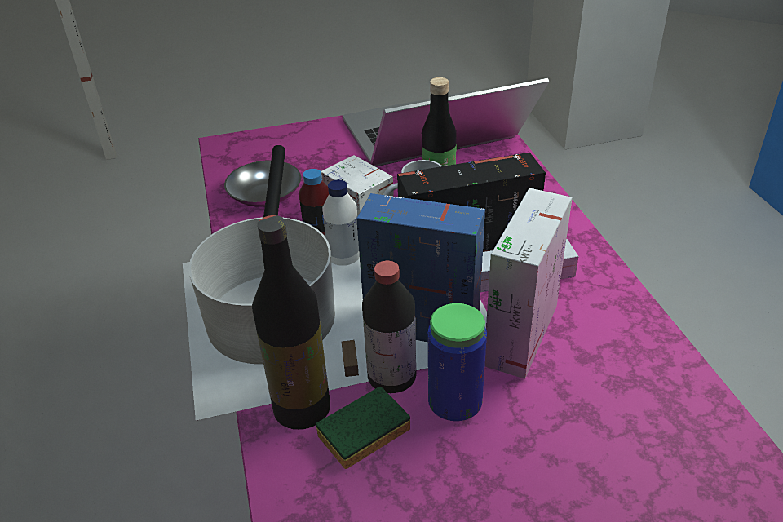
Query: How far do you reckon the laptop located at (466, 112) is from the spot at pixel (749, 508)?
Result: Just about 2.6 ft.
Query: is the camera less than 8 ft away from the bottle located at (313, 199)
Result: Yes.
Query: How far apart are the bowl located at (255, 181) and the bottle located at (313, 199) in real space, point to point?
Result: Roughly 0.8 ft.
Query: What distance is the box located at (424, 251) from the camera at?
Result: Approximately 3.2 ft.
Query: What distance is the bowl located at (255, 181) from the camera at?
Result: Roughly 4.6 ft from the viewpoint.
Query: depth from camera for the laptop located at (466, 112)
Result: 4.4 ft, roughly.
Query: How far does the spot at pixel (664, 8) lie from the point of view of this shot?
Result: Estimated at 8.5 ft.
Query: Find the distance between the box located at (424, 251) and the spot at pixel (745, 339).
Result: The distance is about 4.7 ft.
